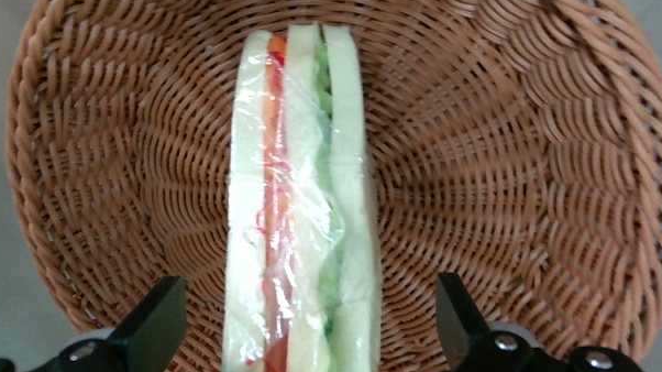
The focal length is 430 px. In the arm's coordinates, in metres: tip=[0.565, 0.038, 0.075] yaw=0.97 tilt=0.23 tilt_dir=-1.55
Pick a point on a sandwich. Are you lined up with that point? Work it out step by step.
Sandwich: at (300, 217)
Going straight down, the gripper lands at: (308, 260)
Error right in the image ≈ 0.002 m
Error up in the image ≈ 0.027 m
Image right, in the arm's axes = (cos(yaw), sin(yaw)) = (cos(0.97), sin(0.97)) = (0.565, 0.825)
Image up, in the arm's axes = (-sin(yaw), cos(yaw)) = (-0.825, 0.565)
Move = error right * image right + error up * image up = 0.002 * (0.565, 0.825) + 0.027 * (-0.825, 0.565) = (-0.021, 0.017) m
Target = tip + move = (0.565, 0.038) + (-0.021, 0.017) = (0.544, 0.055) m
Distance to move = sqrt((-0.021)^2 + 0.017^2) = 0.027 m
Lined up (within 0.02 m)? 0.027 >= 0.02, so no
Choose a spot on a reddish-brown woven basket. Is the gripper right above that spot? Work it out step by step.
Reddish-brown woven basket: at (514, 107)
Going straight down, the gripper lands at: (308, 260)
Error right in the image ≈ 0.083 m
Error up in the image ≈ 0.047 m
Image right, in the arm's axes = (cos(yaw), sin(yaw)) = (cos(0.97), sin(0.97)) = (0.565, 0.825)
Image up, in the arm's axes = (-sin(yaw), cos(yaw)) = (-0.825, 0.565)
Move = error right * image right + error up * image up = 0.083 * (0.565, 0.825) + 0.047 * (-0.825, 0.565) = (0.008, 0.095) m
Target = tip + move = (0.565, 0.038) + (0.008, 0.095) = (0.573, 0.133) m
Distance to move = sqrt(0.008^2 + 0.095^2) = 0.095 m
Lined up (within 0.02 m)? 0.095 >= 0.02, so no
